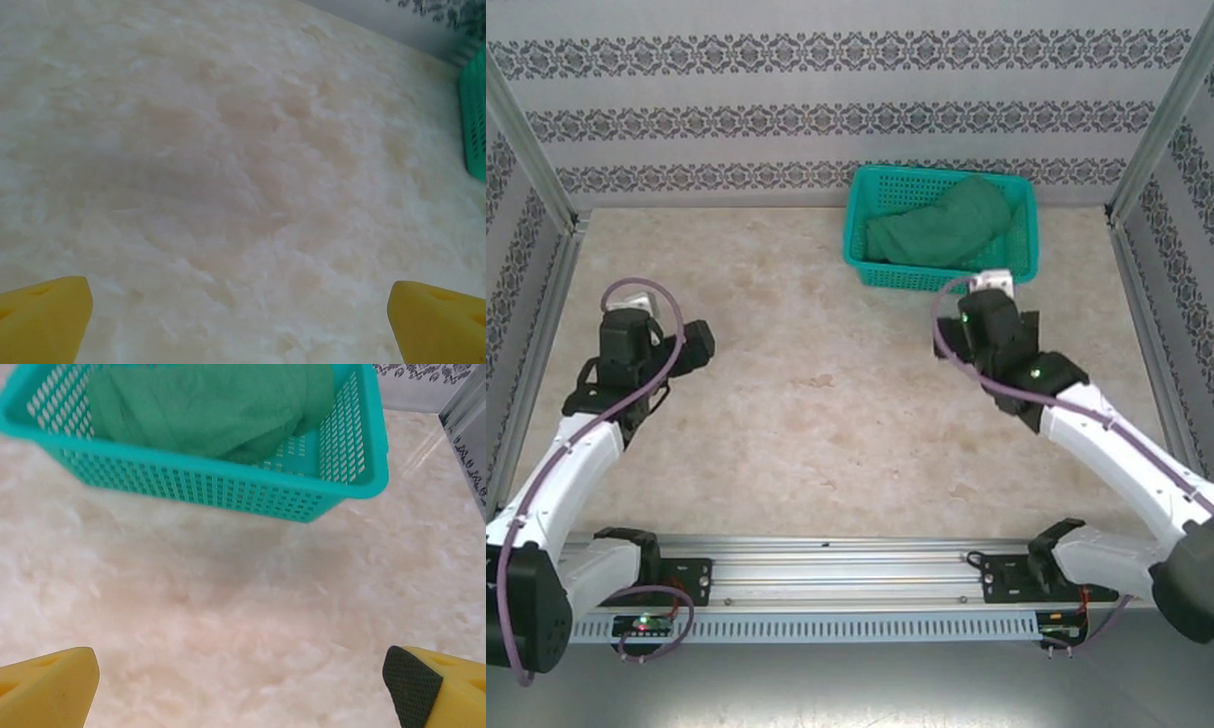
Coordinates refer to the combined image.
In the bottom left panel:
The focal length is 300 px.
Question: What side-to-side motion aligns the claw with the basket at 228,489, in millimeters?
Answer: That's 14 millimeters to the left.

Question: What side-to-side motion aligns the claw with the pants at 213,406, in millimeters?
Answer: That's 28 millimeters to the left.

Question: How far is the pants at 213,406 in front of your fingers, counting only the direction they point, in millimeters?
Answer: Around 250 millimeters to go.

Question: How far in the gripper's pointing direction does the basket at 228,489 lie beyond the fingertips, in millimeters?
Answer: 226 millimeters or so.

